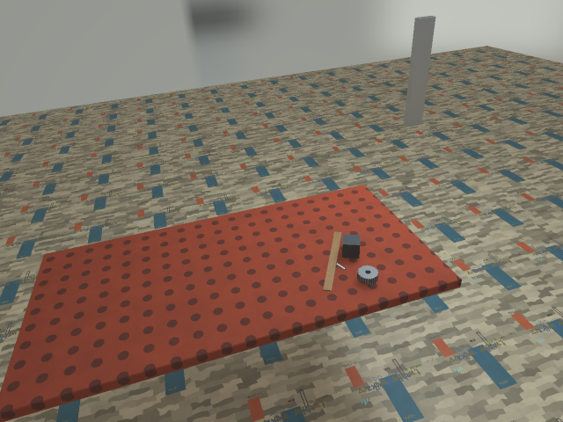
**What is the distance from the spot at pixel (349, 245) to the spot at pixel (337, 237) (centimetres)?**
11

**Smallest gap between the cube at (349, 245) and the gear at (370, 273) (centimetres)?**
6

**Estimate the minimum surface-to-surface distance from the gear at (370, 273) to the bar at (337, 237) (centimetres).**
6

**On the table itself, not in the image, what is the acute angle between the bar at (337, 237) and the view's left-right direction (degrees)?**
77

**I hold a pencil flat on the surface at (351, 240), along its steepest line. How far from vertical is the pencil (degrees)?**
89

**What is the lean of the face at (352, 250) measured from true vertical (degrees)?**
0

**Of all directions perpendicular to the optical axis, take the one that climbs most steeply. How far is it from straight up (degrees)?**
33

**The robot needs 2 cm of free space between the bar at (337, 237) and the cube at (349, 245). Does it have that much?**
nope

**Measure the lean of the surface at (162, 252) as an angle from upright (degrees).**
90

